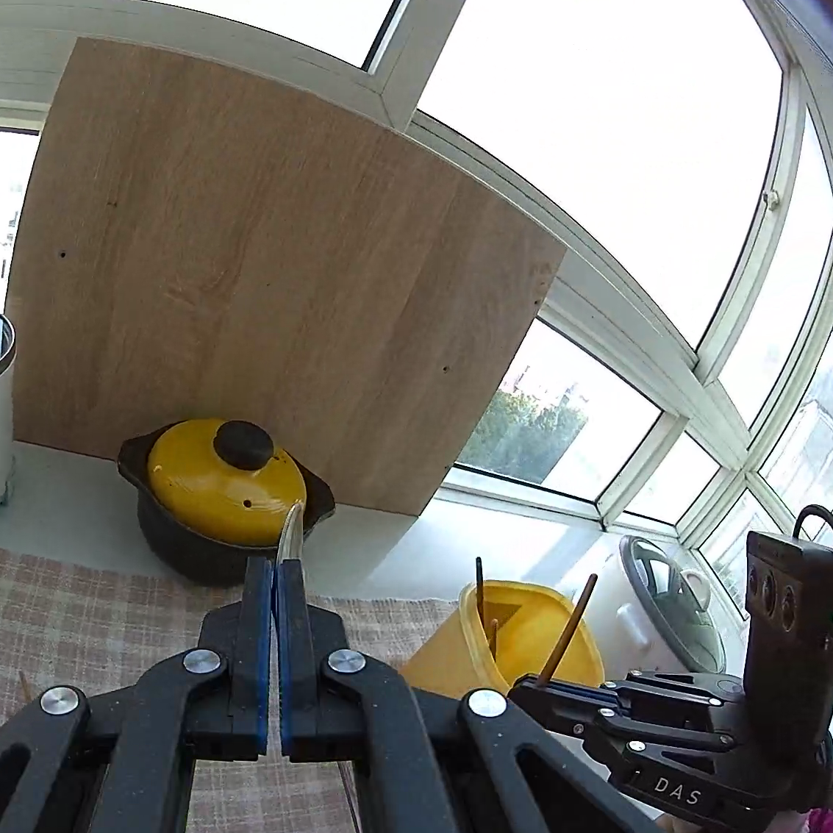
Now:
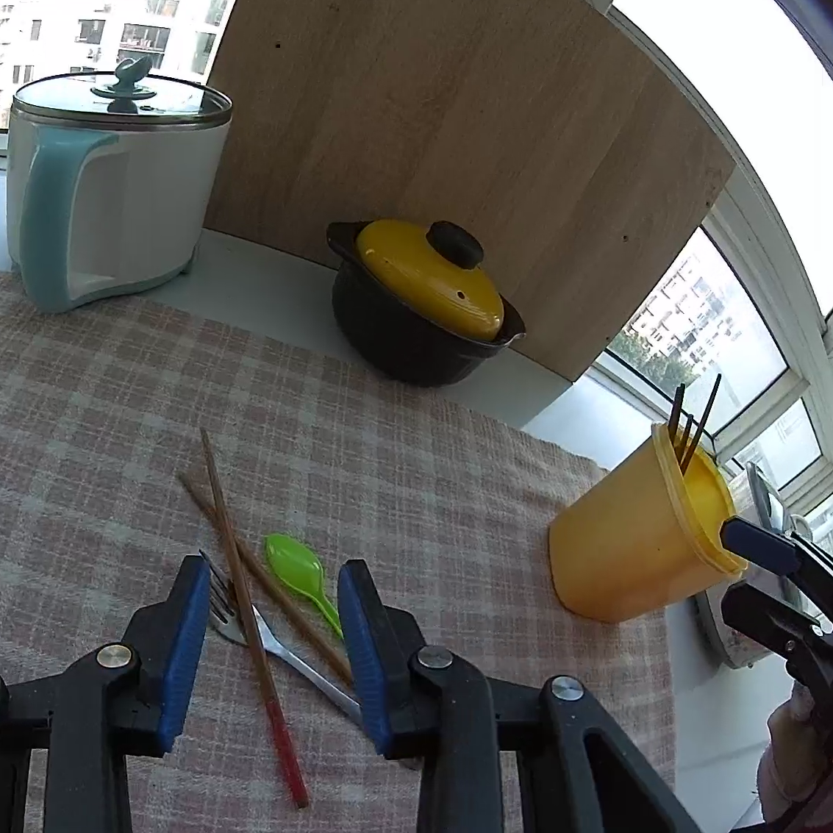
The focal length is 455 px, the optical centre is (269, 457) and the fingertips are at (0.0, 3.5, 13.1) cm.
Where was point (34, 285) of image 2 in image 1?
out of view
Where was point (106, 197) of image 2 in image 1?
out of view
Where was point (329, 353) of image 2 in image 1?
[136, 570]
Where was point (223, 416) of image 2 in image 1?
[40, 655]
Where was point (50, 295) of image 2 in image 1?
out of view
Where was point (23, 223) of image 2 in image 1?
out of view
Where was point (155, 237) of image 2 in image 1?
out of view
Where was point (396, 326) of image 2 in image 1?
[187, 545]
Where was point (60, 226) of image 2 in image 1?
out of view
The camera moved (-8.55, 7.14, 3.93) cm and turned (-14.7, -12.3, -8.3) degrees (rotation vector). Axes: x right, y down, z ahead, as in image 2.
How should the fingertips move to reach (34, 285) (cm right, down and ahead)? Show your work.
In image 1: out of view, so can't triangulate
Depth ≈ 24.6 cm
Right of the camera ≈ -14.9 cm
Down from the camera ≈ -10.9 cm
From the fingertips = (right, down, depth) − fingertips = (-14.9, -10.9, 24.6) − (0.0, 3.5, 13.1) = (-14.9, -14.4, 11.5) cm
Would closing now pinch that exact spot? no
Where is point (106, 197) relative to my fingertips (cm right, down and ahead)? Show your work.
In image 1: out of view, so can't triangulate
Depth ≈ 23.9 cm
Right of the camera ≈ -10.2 cm
Down from the camera ≈ -16.3 cm
From the fingertips = (right, down, depth) − fingertips = (-10.2, -16.3, 23.9) − (0.0, 3.5, 13.1) = (-10.2, -19.8, 10.8) cm
Would closing now pinch that exact spot? no
